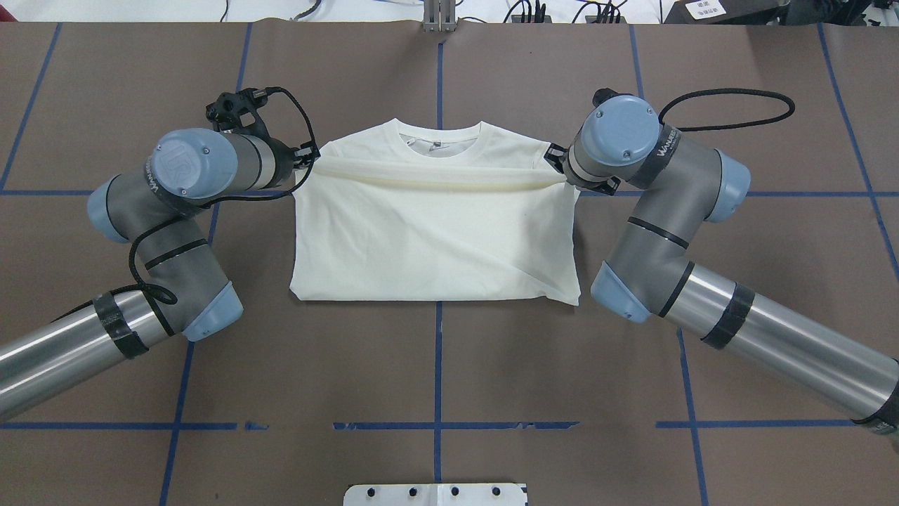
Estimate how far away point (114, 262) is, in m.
0.846
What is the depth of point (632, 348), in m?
0.799
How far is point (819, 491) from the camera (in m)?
0.734
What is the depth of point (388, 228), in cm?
86.5
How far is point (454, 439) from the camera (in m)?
0.750
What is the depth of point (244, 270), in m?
0.842
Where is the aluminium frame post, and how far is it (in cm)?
(439, 15), 99.2 cm
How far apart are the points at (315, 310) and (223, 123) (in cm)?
32.3
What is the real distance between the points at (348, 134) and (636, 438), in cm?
72.6
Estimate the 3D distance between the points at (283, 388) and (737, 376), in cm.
72.5
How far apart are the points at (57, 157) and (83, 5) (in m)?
0.533
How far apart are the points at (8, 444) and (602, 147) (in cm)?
94.0
